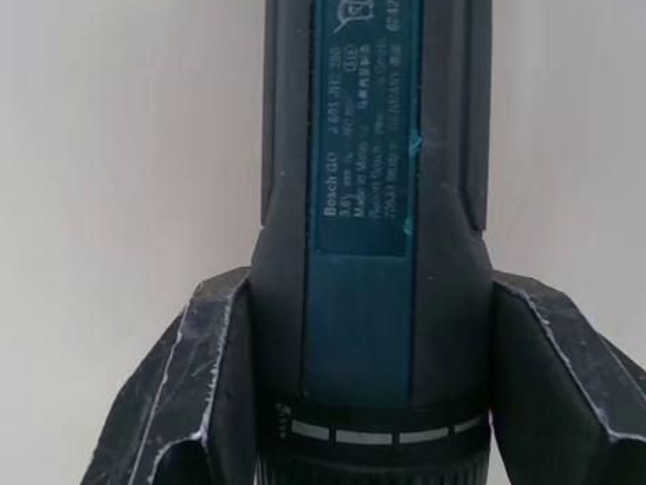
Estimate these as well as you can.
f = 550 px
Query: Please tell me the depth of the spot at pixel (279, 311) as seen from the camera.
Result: I'd estimate 7.7 cm.
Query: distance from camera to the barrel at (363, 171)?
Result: The barrel at (363, 171) sits about 7.2 cm away.
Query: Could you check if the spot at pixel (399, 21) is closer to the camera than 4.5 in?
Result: Yes.
